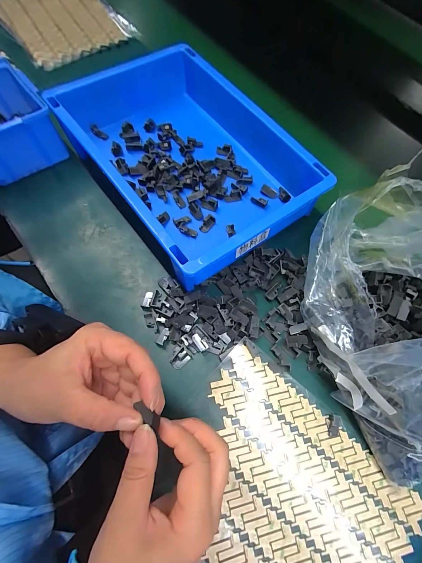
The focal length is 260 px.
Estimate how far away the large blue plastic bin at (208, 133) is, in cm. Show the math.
Endpoints: (122, 63), (264, 242)
True span ≈ 28.6 cm
Span in the image = √((264 − 122)² + (242 − 63)²) = 228 px
Depth = focal length × true span / span in the image = 260 × 28.6 / 228 = 32.6 cm
